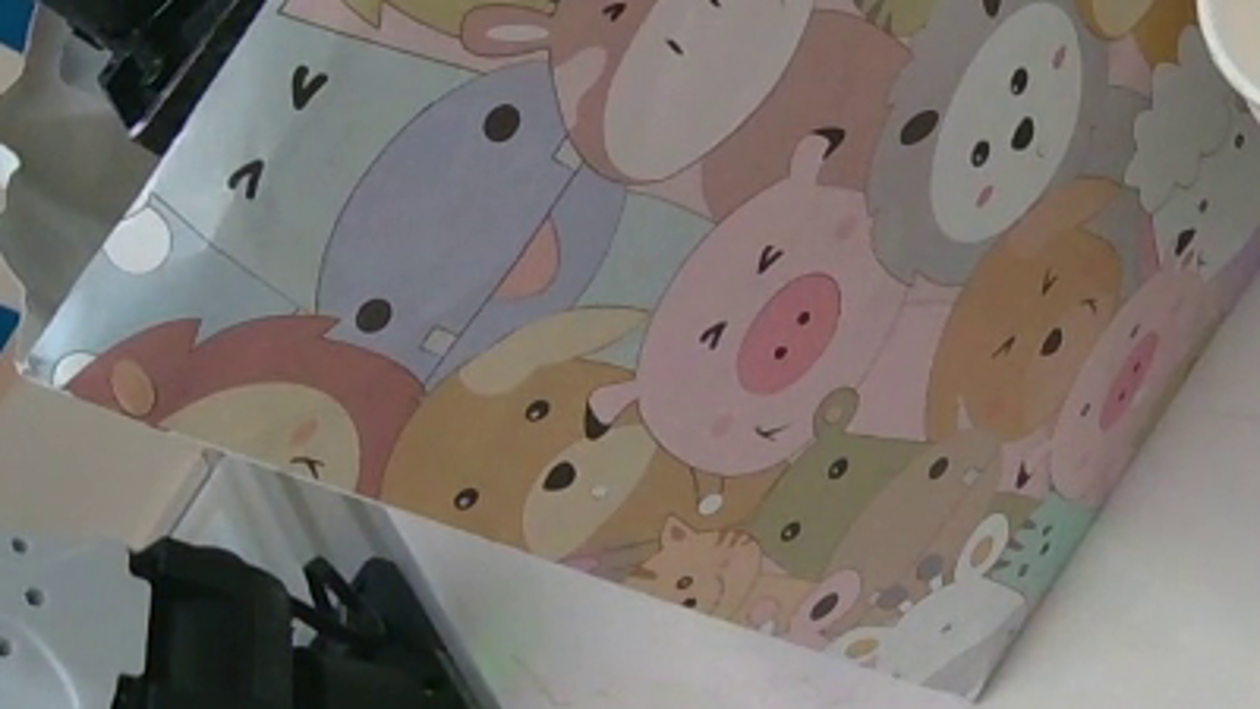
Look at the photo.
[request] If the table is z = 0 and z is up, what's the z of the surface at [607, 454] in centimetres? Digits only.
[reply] 17.4
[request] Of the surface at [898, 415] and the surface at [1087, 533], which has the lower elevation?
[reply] surface at [1087, 533]
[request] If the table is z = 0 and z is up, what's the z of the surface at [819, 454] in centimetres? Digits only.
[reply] 12.6
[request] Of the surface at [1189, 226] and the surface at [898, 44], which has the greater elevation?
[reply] surface at [898, 44]
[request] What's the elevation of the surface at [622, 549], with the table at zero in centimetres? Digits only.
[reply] 15.5
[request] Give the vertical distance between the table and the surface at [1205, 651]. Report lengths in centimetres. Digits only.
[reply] 0.0
